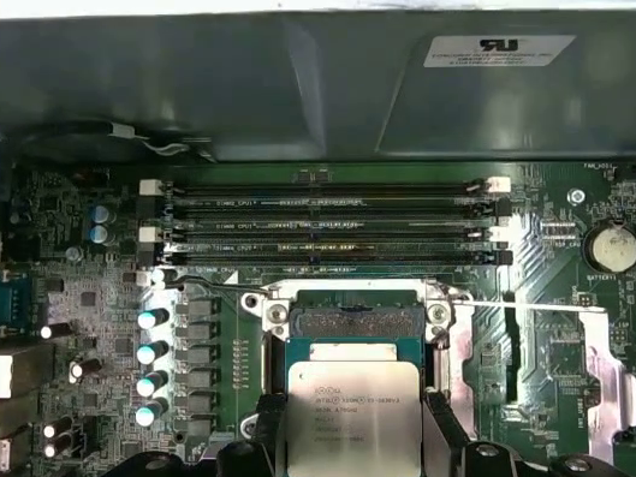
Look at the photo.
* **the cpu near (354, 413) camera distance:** 15cm
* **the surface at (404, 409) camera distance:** 15cm
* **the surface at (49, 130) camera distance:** 16cm
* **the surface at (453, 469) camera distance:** 11cm
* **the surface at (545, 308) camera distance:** 21cm
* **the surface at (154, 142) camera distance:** 19cm
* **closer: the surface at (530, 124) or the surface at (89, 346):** the surface at (530, 124)
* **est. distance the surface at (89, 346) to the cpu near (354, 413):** 13cm
